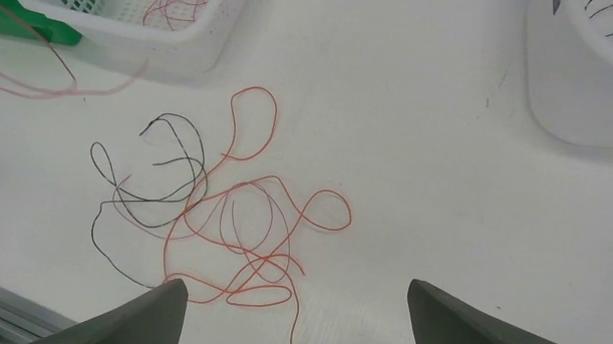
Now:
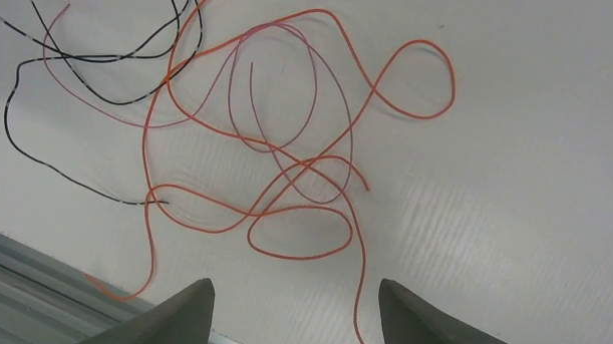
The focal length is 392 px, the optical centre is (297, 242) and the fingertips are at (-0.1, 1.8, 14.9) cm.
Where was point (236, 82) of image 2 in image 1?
[224, 214]
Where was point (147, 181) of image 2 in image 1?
[164, 272]
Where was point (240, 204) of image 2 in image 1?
[221, 284]
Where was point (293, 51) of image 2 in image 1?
[258, 197]
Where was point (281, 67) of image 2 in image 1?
[251, 206]
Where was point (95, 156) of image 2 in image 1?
[133, 257]
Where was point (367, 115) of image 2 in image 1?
[299, 230]
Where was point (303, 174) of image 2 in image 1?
[263, 265]
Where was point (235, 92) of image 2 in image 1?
[224, 219]
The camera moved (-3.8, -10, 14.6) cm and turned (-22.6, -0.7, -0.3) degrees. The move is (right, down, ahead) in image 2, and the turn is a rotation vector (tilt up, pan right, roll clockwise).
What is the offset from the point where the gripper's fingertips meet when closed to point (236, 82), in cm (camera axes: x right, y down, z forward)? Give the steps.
In image 1: (224, 214)
Lens distortion: small
Corrected for the turn = (224, 214) rotated by (22.6, 0.7, 0.3) degrees = (221, 45)
Shift in y = 45 − 82 = -37 px
Pixels from centre = 45 − 242 = -197 px
Depth = (focal length × move down − pixels from centre × move ahead) / shift = (392 × (-10) − (-197) × 14.6) / (-37) = (-3920 − (-2876.2)) / (-37) = -1043.8 / (-37) = 28.2 cm
Right of the camera = (x − centre x) × depth / focal length = (236 − 297) × 28.2 / 392 = -4.4 cm
Down from the camera = (y − centre y) × depth / focal length = (82 − 242) × 28.2 / 392 = -11.5 cm
From the fingertips = (right, down, depth) − fingertips = (-4.4, -11.5, 28.2) − (-0.1, 1.8, 14.9) = (-4.3, -13.3, 13.3) cm
Would the fingertips close on that exact spot? no
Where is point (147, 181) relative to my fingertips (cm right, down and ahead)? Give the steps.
In image 1: (164, 272)
Lens distortion: small
Corrected for the turn = (164, 272) rotated by (22.6, 0.7, 0.3) degrees = (163, 112)
Shift in y = 112 − 181 = -69 px
Pixels from centre = 112 − 242 = -130 px
Depth = (focal length × move down − pixels from centre × move ahead) / shift = (392 × (-10) − (-130) × 14.6) / (-69) = (-3920 − (-1898)) / (-69) = -2022 / (-69) = 29.3 cm
Right of the camera = (x − centre x) × depth / focal length = (147 − 297) × 29.3 / 392 = -11.2 cm
Down from the camera = (y − centre y) × depth / focal length = (181 − 242) × 29.3 / 392 = -4.6 cm
From the fingertips = (right, down, depth) − fingertips = (-11.2, -4.6, 29.3) − (-0.1, 1.8, 14.9) = (-11.1, -6.4, 14.4) cm
Would the fingertips close on that exact spot? no
